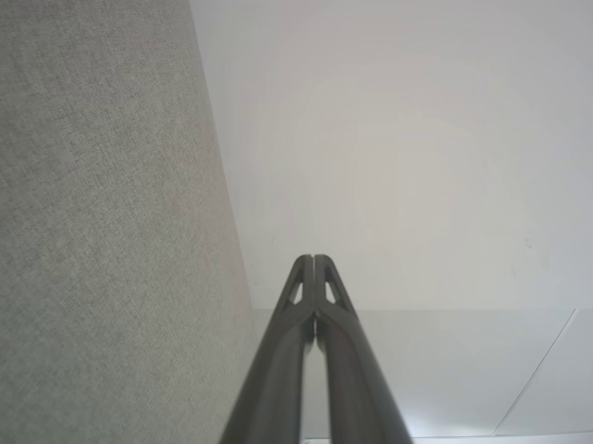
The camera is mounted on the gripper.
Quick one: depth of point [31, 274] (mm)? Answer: 144 mm.
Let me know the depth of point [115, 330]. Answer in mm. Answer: 196 mm.
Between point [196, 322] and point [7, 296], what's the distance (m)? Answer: 0.195 m.
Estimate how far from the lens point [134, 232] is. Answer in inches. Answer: 8.5 in.
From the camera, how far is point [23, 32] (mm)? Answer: 139 mm.
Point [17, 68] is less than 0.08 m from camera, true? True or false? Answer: False.
